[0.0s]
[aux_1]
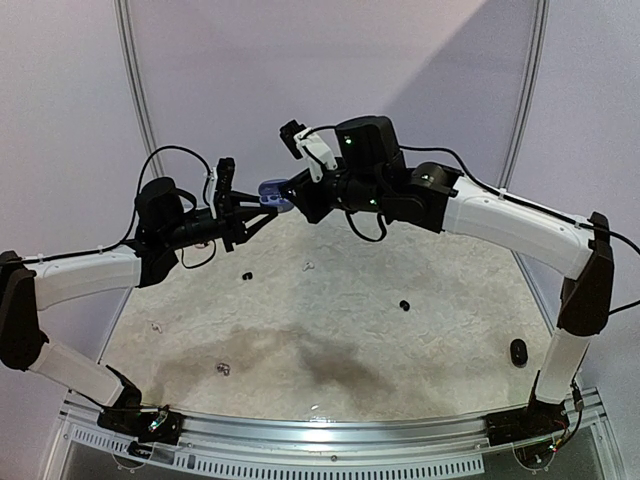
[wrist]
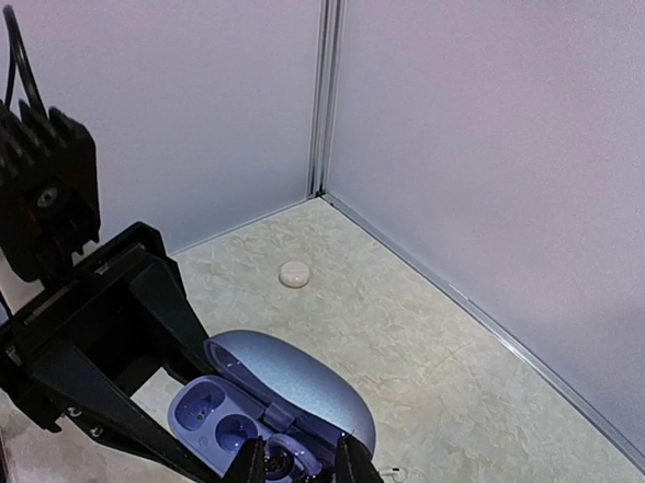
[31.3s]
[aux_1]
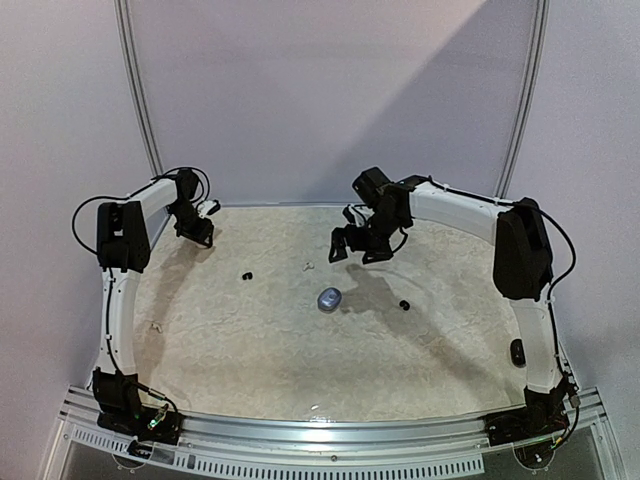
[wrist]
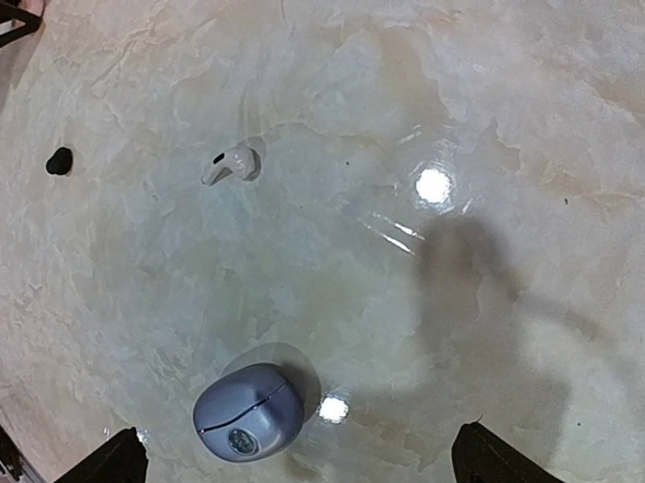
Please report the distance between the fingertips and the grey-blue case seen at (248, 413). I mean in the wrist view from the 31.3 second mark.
Roughly 8.0cm.
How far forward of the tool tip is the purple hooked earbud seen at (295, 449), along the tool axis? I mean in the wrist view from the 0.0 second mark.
Roughly 0.8cm.
